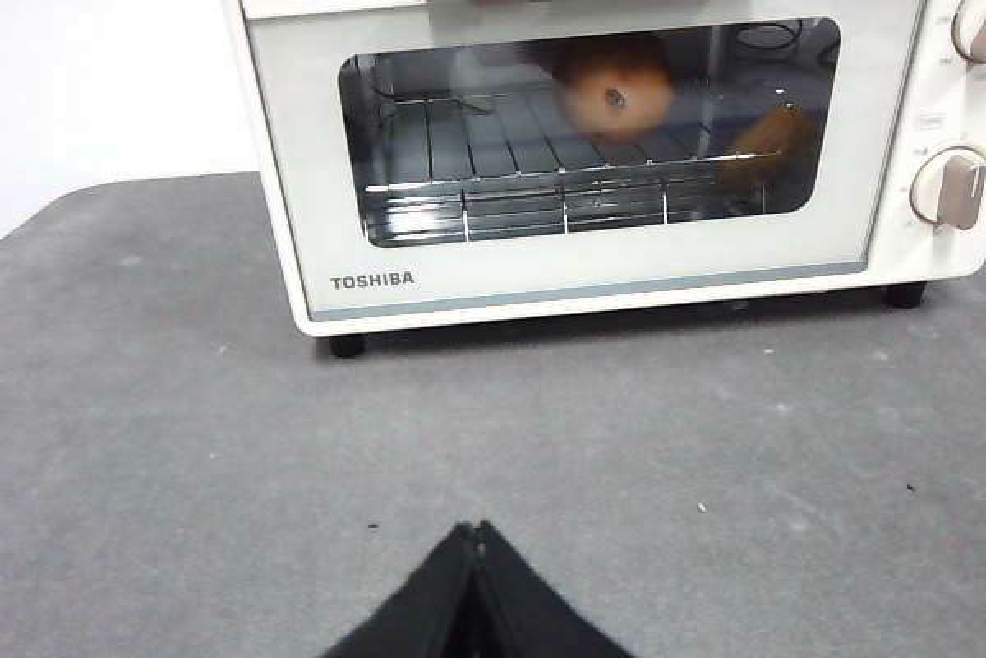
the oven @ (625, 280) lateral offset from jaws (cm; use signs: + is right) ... 8
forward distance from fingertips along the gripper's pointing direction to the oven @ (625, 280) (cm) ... 28
